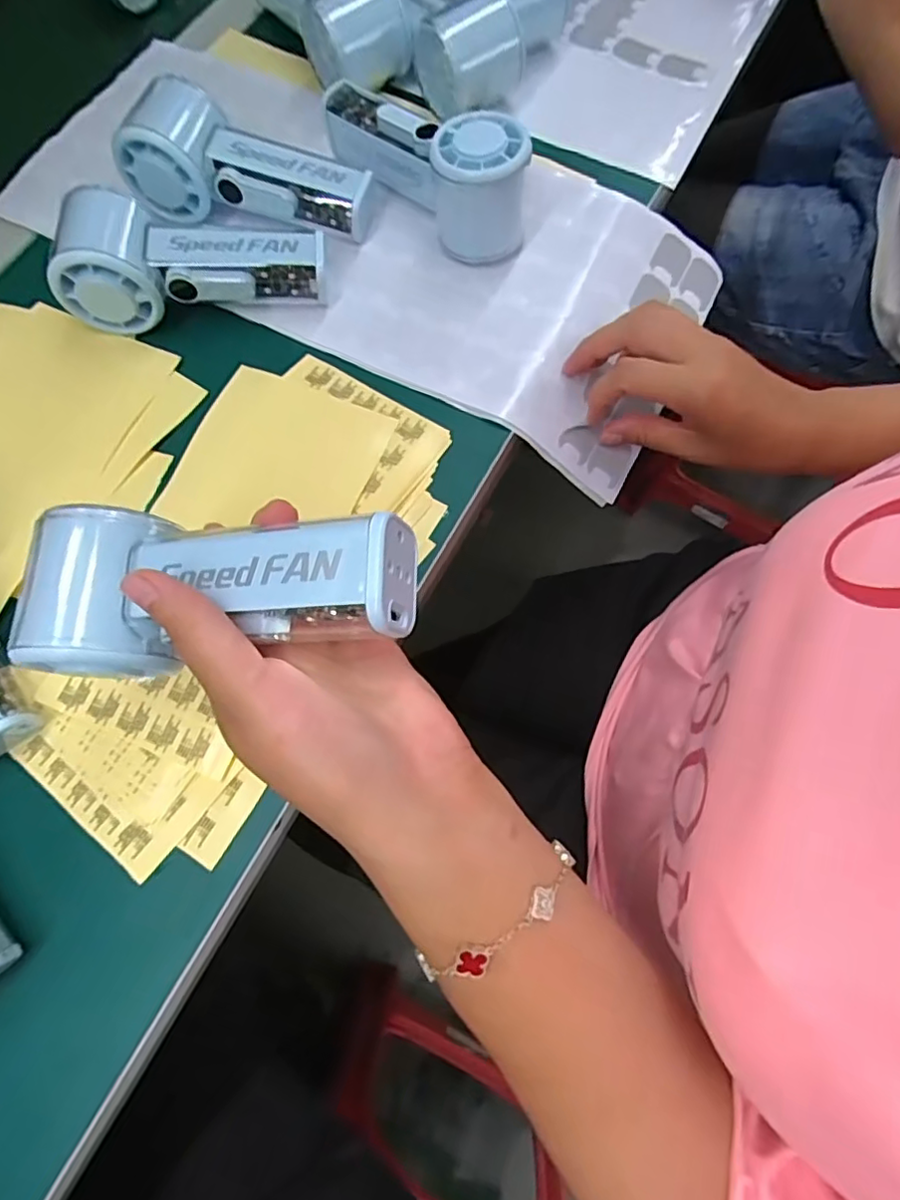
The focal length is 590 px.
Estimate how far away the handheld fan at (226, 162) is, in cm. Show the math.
Edge pixels: (120, 123), (360, 243)
True size ≈ 16.9 cm
Apparent size = √((360 - 120)² + (243 - 123)²) = 268 px
Distance from the camera = focal length · true size / apparent size = 590 · 16.9 / 268 = 37.2 cm
